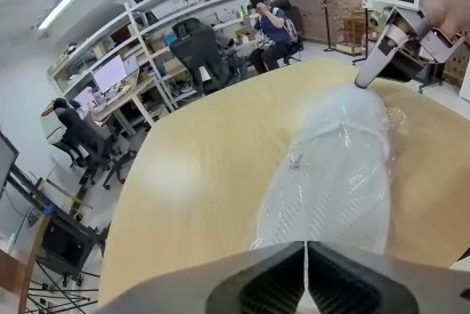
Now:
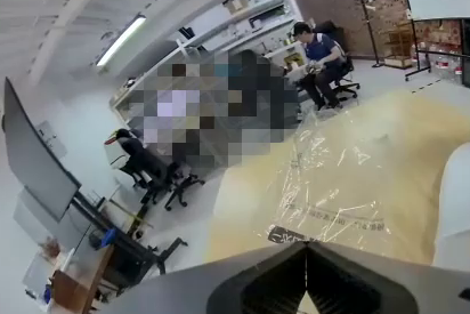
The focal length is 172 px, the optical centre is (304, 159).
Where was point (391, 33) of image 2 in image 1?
[346, 20]
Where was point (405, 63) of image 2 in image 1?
[355, 50]
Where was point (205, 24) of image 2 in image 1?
out of view
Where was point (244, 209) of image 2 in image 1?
[164, 146]
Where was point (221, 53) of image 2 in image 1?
[170, 20]
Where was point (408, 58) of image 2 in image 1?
[359, 46]
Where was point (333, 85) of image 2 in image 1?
[281, 62]
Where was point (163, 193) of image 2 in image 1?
[101, 171]
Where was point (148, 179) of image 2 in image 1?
[85, 155]
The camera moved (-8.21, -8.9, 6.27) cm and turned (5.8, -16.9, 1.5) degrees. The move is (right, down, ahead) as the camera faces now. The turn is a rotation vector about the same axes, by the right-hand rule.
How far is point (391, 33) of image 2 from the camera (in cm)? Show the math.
Match in image 1: (346, 20)
Lens distortion: too large to triangulate
Depth ≈ 267.3 cm
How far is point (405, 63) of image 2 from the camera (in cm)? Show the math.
Match in image 1: (355, 50)
Lens distortion: too large to triangulate
Depth ≈ 266.8 cm
